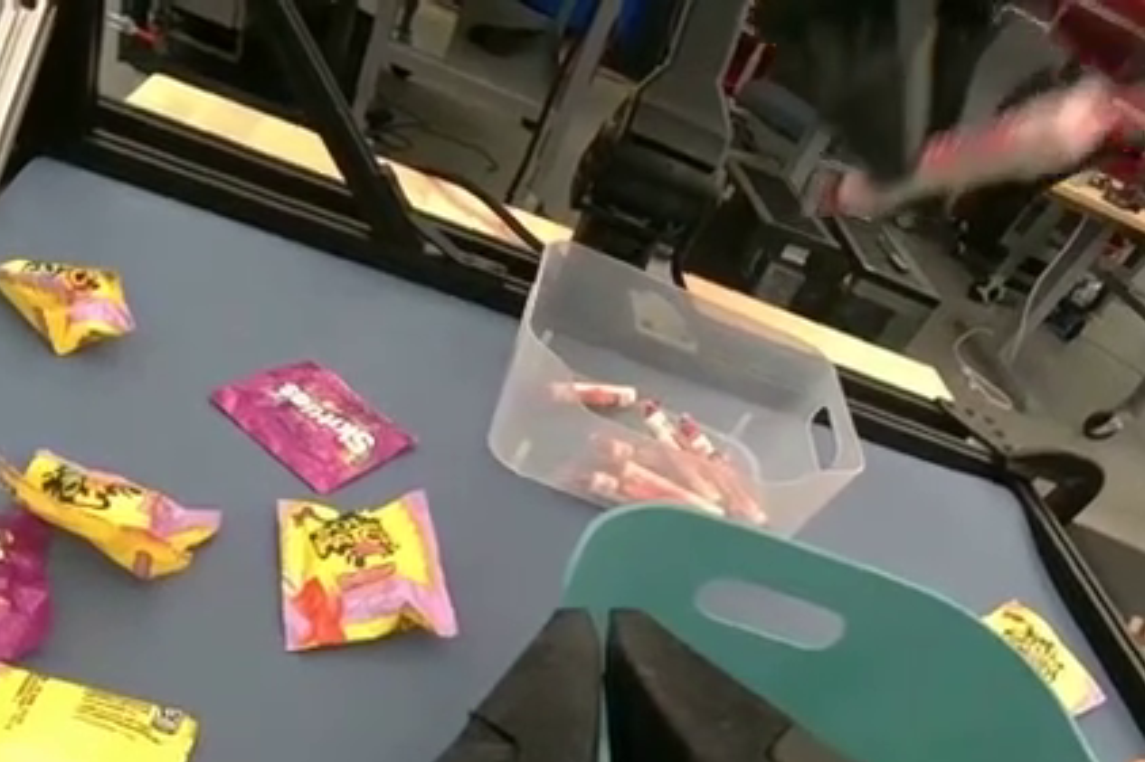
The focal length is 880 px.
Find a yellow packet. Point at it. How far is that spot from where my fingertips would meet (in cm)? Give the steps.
Where the fingertips would meet: at (607, 642), depth ≈ 10.9 cm
Yellow packet: at (139, 527), depth ≈ 32.3 cm
Forward = object depth − fingertip depth = 32.3 − 10.9 = 21.4 cm
Right of the fingertips ≈ -15.1 cm
Down from the fingertips ≈ -0.6 cm
Distance = √(forward² + right² + down²) = √(21.4² + (-15.1)² + (-0.6)²) = 26.2 cm
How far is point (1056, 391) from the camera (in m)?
3.419
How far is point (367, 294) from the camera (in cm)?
55.6
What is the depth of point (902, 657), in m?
0.327
